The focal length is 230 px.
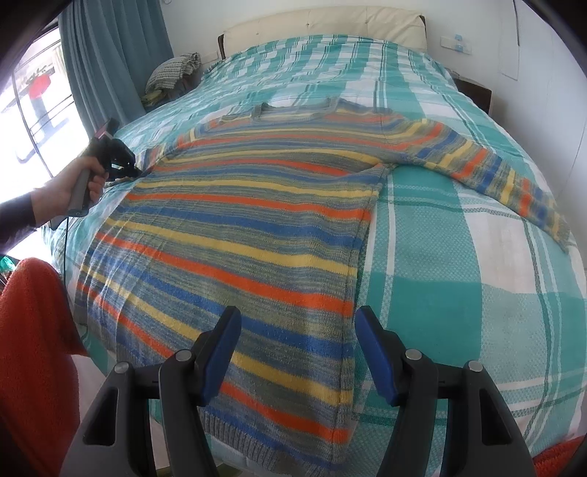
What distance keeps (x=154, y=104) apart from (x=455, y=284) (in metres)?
2.609

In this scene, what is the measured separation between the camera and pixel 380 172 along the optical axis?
0.674ft

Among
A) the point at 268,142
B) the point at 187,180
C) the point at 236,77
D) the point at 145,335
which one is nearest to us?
the point at 145,335

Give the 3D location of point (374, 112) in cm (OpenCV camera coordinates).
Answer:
(13.1, -23.5, 31.3)

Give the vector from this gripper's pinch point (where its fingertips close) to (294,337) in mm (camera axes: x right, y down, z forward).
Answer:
(-3, 16, 1)

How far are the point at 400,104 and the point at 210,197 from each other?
1.282 feet

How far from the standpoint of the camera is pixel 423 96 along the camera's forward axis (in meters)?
0.364

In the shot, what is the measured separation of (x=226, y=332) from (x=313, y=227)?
111mm

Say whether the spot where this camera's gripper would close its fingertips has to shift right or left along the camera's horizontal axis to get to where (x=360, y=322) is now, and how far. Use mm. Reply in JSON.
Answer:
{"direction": "right", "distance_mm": 30}

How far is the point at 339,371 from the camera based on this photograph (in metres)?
0.112

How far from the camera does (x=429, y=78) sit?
0.594 metres

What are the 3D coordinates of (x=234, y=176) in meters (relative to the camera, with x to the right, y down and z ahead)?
(-0.073, -0.088, 0.247)

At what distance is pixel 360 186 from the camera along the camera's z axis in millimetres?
198

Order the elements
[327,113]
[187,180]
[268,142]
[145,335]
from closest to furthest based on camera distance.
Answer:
[145,335], [187,180], [268,142], [327,113]

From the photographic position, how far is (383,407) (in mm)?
101

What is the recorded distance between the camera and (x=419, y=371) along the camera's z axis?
0.200 feet

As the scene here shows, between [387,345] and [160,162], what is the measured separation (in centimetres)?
44.3

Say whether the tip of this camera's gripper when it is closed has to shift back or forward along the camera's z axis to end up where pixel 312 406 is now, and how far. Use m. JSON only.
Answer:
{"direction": "back", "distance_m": 0.023}

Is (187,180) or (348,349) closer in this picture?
(348,349)

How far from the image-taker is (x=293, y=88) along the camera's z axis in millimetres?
479

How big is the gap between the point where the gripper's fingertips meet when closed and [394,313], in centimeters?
6.1

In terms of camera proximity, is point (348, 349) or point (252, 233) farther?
point (252, 233)

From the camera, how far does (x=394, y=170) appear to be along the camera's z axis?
0.218m

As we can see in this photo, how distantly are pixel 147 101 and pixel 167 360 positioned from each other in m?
2.547

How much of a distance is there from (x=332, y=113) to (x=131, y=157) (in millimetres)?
384

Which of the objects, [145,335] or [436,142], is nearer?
[145,335]

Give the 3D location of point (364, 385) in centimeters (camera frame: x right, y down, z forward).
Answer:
(3.9, 7.8, 11.1)
